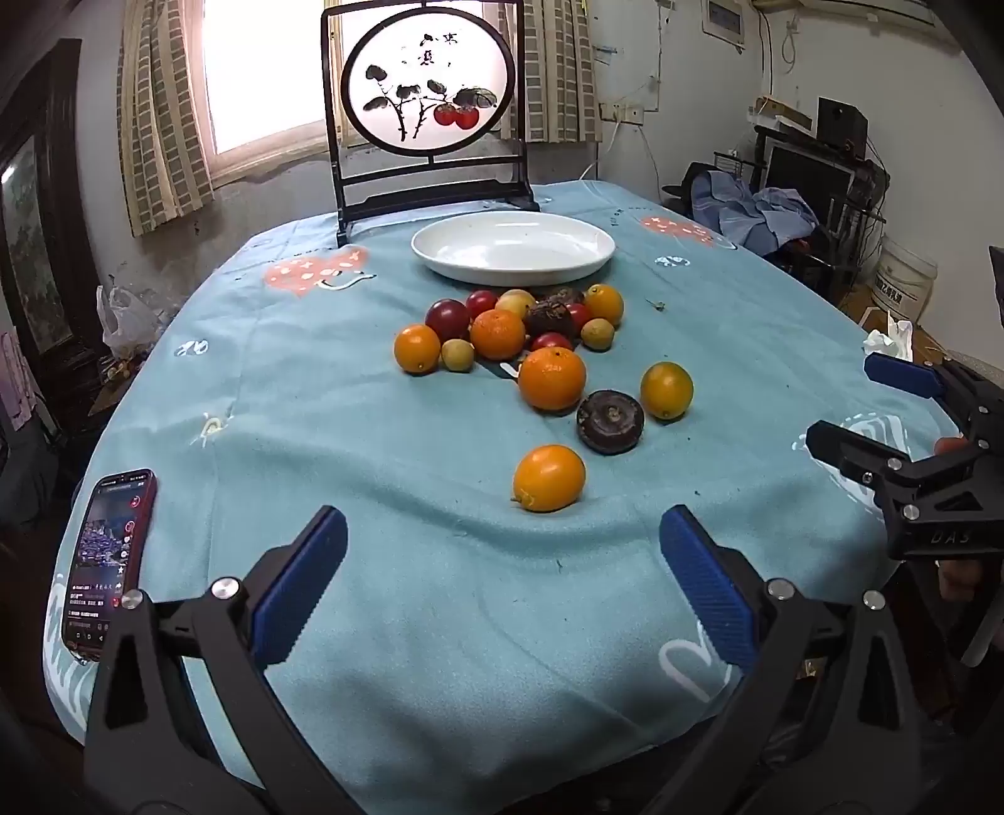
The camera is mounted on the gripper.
The camera sees the dark stand at a depth of 52.0 cm.
In reality, the dark brown fruit located at (610, 420) is 4.3 cm wide.
The photo places the dark brown fruit located at (610, 420) at a depth of 23.1 cm.
The scene depth at the table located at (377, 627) is 14.5 cm.
In the comparison between the yellow-orange fruit located at (667, 390) and the empty white plate, the closer to the camera is the yellow-orange fruit.
